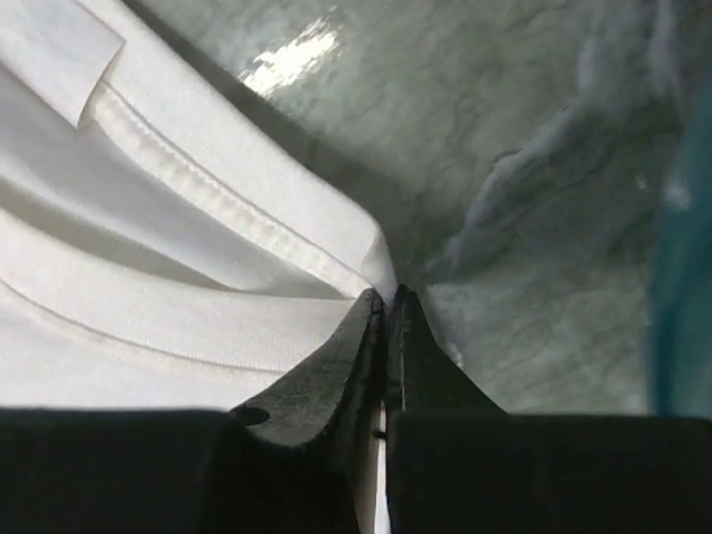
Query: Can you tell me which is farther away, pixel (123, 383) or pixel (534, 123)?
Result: pixel (123, 383)
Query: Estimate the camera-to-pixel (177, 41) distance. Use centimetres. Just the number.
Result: 14.6
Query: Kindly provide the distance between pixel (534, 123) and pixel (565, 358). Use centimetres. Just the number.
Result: 6.5
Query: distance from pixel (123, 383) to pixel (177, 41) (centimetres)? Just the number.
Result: 10.7
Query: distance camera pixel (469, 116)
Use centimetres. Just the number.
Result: 13.8
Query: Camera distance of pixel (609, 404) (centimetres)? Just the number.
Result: 16.5
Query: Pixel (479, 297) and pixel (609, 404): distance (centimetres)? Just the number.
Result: 4.9
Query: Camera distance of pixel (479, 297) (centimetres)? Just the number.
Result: 15.9
